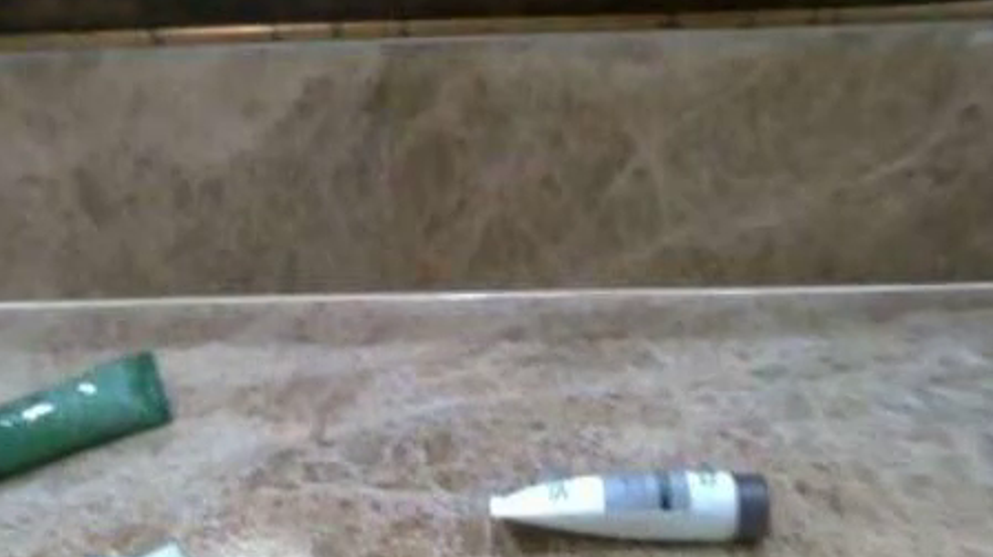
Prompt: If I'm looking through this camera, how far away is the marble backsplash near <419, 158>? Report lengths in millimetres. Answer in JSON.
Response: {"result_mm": 440}

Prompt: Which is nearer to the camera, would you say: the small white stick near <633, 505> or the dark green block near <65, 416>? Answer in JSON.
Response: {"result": "small white stick"}

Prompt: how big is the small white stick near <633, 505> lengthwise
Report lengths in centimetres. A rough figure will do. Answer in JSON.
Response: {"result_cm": 11}

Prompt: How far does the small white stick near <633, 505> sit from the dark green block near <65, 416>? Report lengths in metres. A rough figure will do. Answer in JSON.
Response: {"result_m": 0.27}

